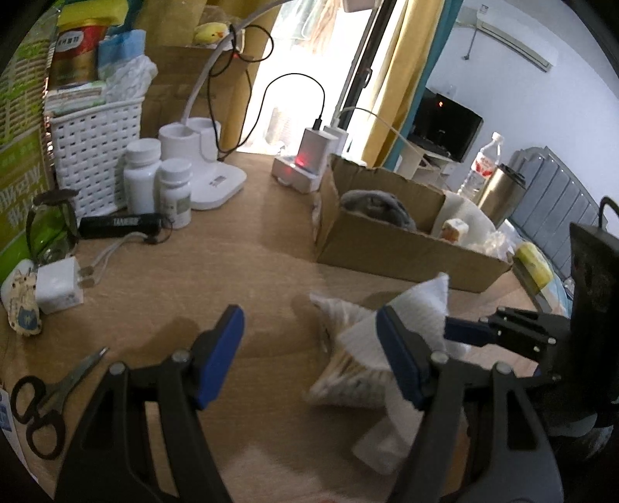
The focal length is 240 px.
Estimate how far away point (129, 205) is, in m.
0.176
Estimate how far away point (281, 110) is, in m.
1.652
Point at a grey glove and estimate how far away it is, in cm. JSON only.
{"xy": [379, 205], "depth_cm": 18.3}
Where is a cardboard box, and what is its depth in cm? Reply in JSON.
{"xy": [355, 242], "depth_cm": 20.0}
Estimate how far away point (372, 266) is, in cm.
22.7
